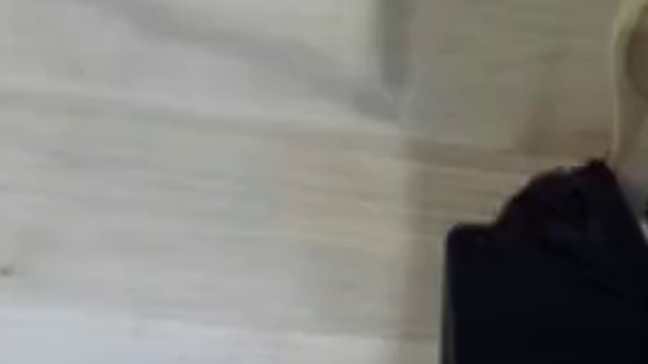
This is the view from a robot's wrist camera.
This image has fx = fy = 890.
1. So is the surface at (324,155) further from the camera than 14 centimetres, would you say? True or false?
True.
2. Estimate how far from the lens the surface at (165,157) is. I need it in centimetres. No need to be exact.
Roughly 31 centimetres.
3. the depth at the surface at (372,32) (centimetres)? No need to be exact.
Estimated at 28 centimetres.
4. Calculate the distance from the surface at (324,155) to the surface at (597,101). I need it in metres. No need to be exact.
About 0.10 metres, straight-line.
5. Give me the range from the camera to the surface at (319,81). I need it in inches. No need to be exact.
That's 12 inches.
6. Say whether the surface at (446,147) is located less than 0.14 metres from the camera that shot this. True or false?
False.
